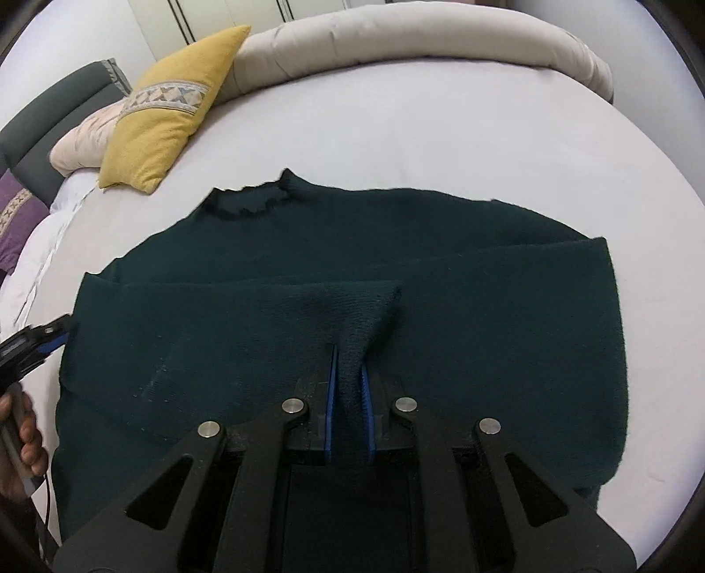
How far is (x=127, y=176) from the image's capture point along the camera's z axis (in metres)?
0.357

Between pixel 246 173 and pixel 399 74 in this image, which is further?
pixel 399 74

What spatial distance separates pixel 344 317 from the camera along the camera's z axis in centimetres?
13.0

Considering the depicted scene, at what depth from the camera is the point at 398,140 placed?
0.785ft

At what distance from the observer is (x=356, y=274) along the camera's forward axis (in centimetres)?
15.3

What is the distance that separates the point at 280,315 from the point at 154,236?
218 mm

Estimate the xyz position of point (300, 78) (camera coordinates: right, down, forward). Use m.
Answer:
(-0.095, -0.463, 0.482)

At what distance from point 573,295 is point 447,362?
89 mm

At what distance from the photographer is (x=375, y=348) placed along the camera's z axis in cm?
12.3

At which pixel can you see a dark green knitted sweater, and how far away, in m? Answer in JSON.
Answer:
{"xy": [440, 273], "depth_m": 0.138}

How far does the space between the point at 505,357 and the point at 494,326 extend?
0.016m

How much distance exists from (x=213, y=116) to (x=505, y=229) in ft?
2.031

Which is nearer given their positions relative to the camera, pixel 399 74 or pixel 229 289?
pixel 229 289

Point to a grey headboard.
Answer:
(52, 113)

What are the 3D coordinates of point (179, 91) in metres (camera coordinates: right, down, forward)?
(-0.300, -0.352, 0.337)

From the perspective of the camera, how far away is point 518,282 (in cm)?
12.4

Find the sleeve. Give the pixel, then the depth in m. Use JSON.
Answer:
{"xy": [352, 308], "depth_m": 0.131}

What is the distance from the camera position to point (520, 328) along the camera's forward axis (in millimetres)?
112

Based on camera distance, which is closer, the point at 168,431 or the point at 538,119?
the point at 168,431

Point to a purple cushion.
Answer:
(13, 216)

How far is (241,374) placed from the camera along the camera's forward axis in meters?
0.132
